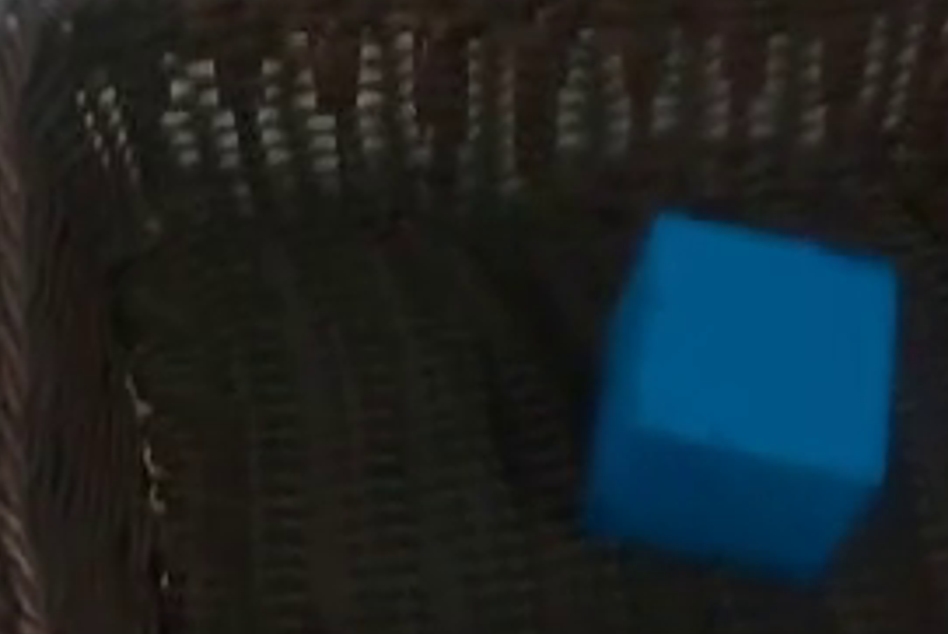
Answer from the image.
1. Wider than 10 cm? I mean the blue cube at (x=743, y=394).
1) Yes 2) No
2) No
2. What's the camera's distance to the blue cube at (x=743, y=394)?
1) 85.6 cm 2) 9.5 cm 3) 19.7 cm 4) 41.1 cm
4) 41.1 cm
